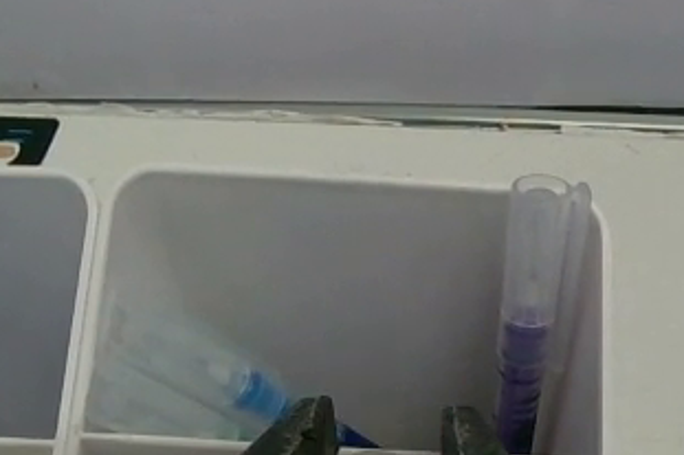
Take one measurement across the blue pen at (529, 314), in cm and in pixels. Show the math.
Real size ≈ 1.4 cm
Endpoints: (500, 311), (570, 319)
Size in pixels = √((570 - 500)² + (319 - 311)²) = 70 px
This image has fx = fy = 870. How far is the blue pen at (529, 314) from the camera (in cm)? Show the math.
Distance = focal length · real size / size in pixels = 870 · 1.4 / 70 = 17.4 cm
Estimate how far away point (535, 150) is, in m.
0.382
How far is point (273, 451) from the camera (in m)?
0.119
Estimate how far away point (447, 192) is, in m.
0.165
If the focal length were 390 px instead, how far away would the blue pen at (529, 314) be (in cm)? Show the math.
Distance = focal length · real size / size in pixels = 390 · 1.4 / 70 = 7.8 cm
